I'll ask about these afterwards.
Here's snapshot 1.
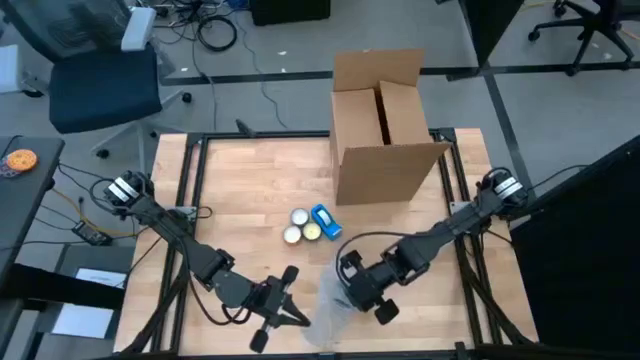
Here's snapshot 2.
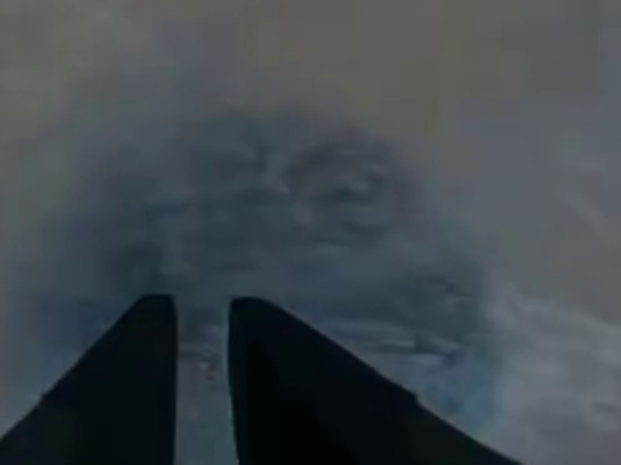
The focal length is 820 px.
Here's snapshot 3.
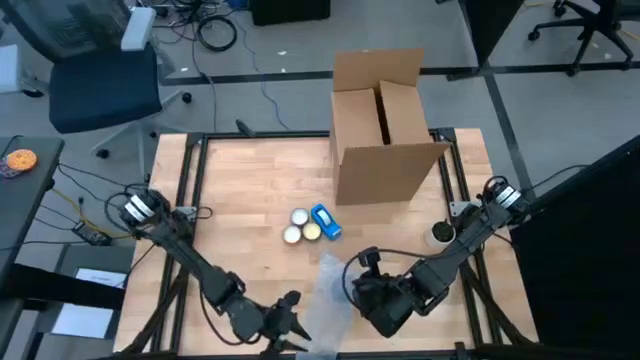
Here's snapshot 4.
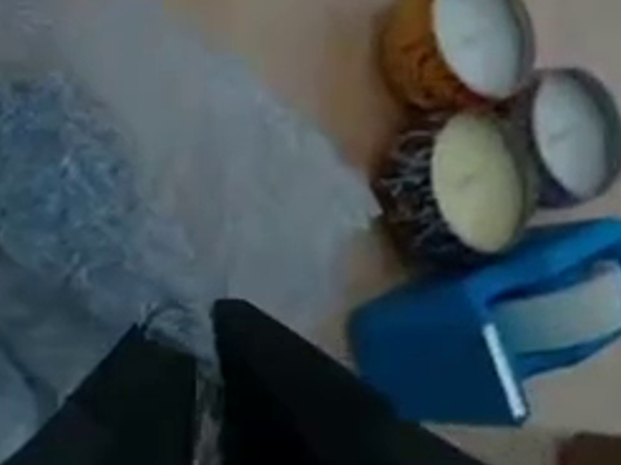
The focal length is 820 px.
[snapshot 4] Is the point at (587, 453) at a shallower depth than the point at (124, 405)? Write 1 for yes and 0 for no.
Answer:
0
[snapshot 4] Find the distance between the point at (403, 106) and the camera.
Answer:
roughly 376 mm
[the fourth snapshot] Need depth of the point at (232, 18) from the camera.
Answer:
roughly 328 mm
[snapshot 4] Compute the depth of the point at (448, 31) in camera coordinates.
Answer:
roughly 349 mm
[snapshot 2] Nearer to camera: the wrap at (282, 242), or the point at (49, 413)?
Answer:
the point at (49, 413)
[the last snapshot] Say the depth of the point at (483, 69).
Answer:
roughly 357 mm
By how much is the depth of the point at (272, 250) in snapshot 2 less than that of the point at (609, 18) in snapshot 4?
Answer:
224 mm
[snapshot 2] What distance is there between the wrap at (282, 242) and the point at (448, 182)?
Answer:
roughly 56 mm
